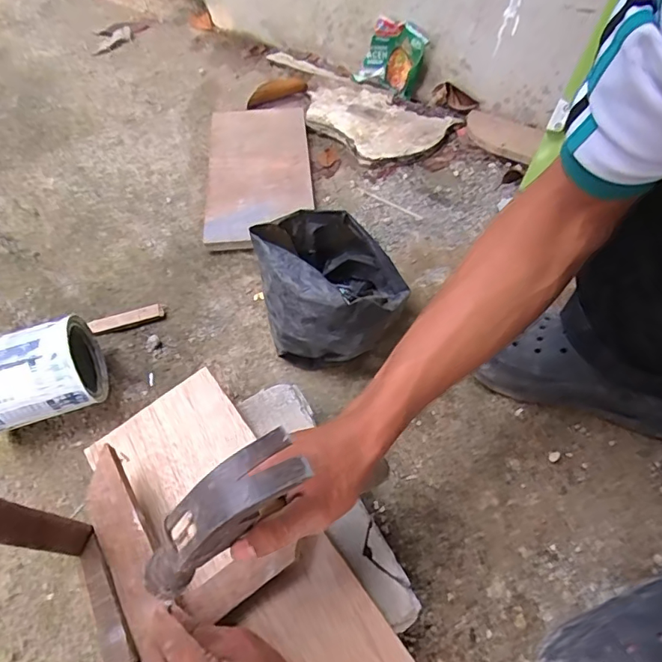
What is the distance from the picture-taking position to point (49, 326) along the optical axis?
566 millimetres

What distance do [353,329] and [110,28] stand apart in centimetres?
109.4

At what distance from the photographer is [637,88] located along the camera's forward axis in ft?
0.925

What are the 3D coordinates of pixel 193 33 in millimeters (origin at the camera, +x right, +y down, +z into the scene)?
(-328, -711, 1172)

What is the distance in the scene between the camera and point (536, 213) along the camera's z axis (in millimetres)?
368

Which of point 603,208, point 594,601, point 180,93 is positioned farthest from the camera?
point 180,93

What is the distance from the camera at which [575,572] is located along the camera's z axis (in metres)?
0.494

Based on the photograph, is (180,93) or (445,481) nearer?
(445,481)

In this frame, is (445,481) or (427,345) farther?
(445,481)

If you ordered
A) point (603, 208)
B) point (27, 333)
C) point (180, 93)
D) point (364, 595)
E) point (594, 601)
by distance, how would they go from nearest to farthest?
point (603, 208) → point (364, 595) → point (594, 601) → point (27, 333) → point (180, 93)

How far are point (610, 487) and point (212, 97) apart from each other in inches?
38.90

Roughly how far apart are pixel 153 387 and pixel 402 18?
0.816 m

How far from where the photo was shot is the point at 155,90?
103.1 cm

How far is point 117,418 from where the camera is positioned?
24.30 inches

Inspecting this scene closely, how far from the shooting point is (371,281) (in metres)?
0.685

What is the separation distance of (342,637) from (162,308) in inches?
19.03

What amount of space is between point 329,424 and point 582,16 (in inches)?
32.53

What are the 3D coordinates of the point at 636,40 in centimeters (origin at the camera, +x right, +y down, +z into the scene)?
(16.9, -16.1, 27.2)

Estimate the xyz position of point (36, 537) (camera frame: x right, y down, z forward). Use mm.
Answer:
(-207, 145, 345)

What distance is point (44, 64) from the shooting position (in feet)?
3.547

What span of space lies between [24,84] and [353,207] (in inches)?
31.76

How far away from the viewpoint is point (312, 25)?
104.5 cm

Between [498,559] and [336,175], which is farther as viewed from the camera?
[336,175]
